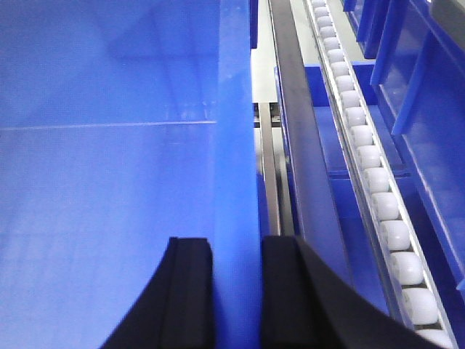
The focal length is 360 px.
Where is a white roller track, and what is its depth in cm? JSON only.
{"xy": [370, 174], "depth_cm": 42.3}
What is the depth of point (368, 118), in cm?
47.6
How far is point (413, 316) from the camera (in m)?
0.318
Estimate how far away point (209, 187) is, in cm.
32.4
